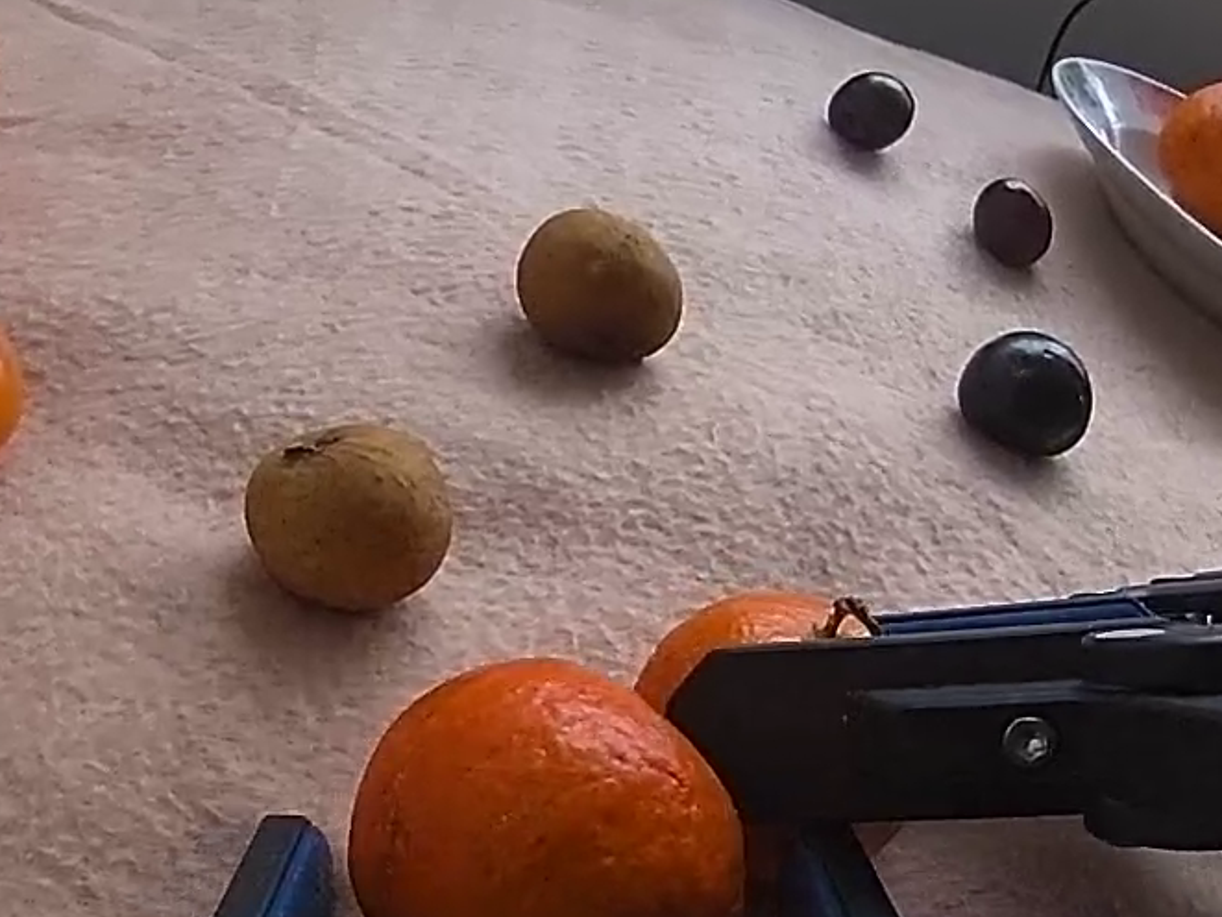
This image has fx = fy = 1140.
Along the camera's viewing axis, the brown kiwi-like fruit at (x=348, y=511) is 14 centimetres out.
